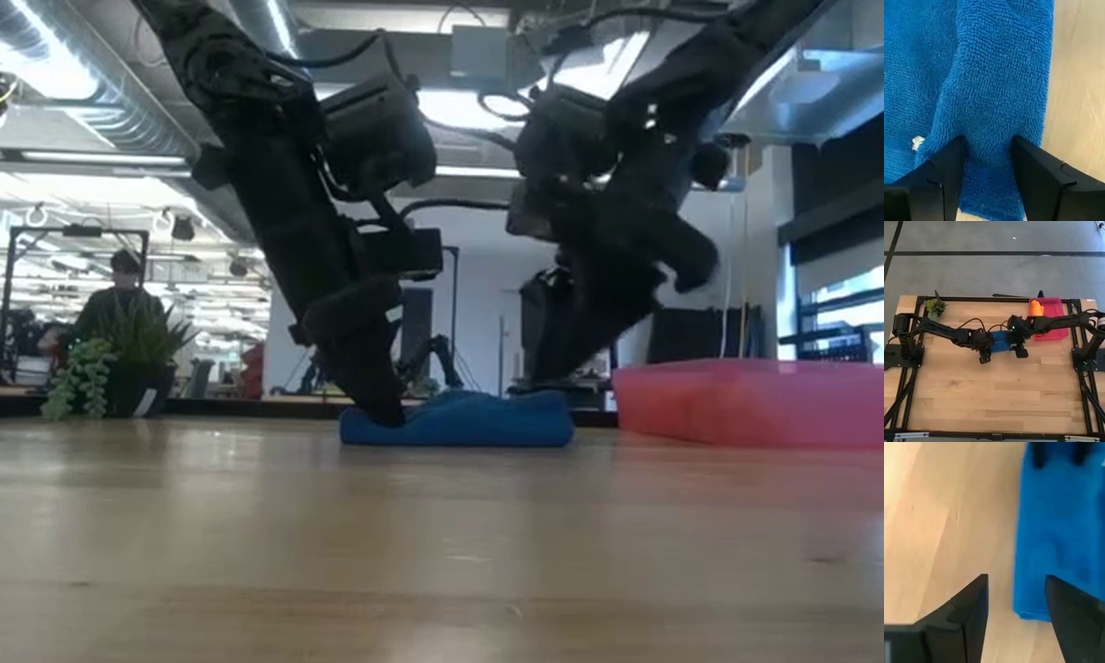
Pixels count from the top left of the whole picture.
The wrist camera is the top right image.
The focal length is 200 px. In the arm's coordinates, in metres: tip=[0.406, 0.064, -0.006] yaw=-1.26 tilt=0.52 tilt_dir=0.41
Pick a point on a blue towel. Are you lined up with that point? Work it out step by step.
Blue towel: pixel (975, 80)
Going straight down, the gripper lands at: (988, 147)
Gap right in the image ≈ -0.006 m
Gap up in the image ≈ 0.033 m
Image right, in the arm's axes = (cos(yaw), sin(yaw)) = (cos(-1.26), sin(-1.26)) = (0.306, -0.952)
Image up, in the arm's axes = (-sin(yaw), cos(yaw)) = (0.952, 0.306)
Move = gap right * image right + gap up * image up = -0.006 * (0.306, -0.952) + 0.033 * (0.952, 0.306) = (0.030, 0.016) m
New position = tip + move = (0.406, 0.064) + (0.030, 0.016) = (0.436, 0.080) m
Distance to move = sqrt(0.030^2 + 0.016^2) = 0.034 m
Lined up (within 0.02 m)? 0.034 >= 0.02, so no
